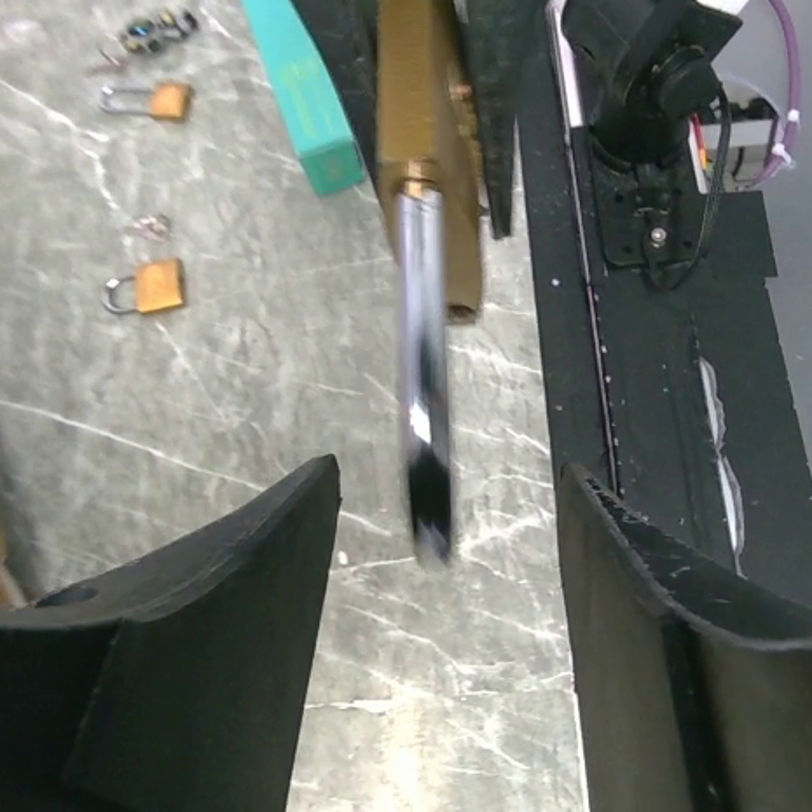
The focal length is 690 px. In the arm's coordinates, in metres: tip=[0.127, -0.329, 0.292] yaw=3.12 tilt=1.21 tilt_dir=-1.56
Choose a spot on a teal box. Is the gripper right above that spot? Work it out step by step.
Teal box: at (308, 96)
Where the gripper would land: (447, 478)
Gap right in the picture ≈ -0.131 m
Gap up in the picture ≈ 0.310 m
Picture right, in the arm's axes = (cos(yaw), sin(yaw)) = (cos(3.12), sin(3.12)) = (-1.000, 0.022)
Picture up, in the arm's axes = (-sin(yaw), cos(yaw)) = (-0.022, -1.000)
Move = gap right × picture right + gap up × picture up = -0.131 × (-1.000, 0.022) + 0.310 × (-0.022, -1.000) = (0.124, -0.313) m
Goal = tip + move = (0.127, -0.329) + (0.124, -0.313) = (0.251, -0.642) m
Length of the move = √(0.124² + (-0.313)²) = 0.337 m
Lined up (within 0.02 m)? 0.337 ≥ 0.02, so no
